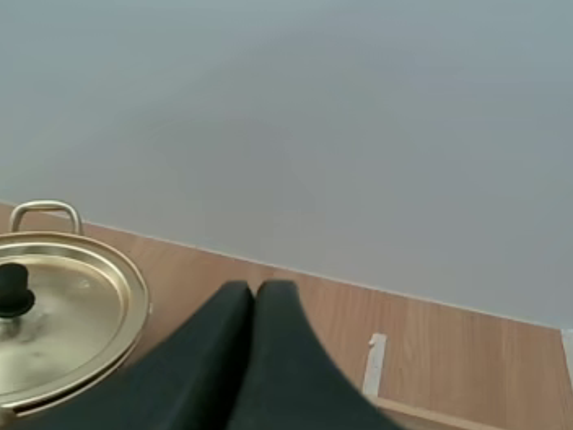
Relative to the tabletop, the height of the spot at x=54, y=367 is 0.073 meters.
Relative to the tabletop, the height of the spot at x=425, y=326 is 0.000 meters.
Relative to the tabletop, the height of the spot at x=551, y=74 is 0.230 meters.
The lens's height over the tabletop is 0.364 meters.
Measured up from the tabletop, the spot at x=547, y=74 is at 0.230 meters.
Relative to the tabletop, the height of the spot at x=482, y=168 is 0.142 meters.
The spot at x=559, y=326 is 0.000 meters above the tabletop.
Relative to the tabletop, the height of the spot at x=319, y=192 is 0.088 meters.
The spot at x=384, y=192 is 0.101 meters above the tabletop.
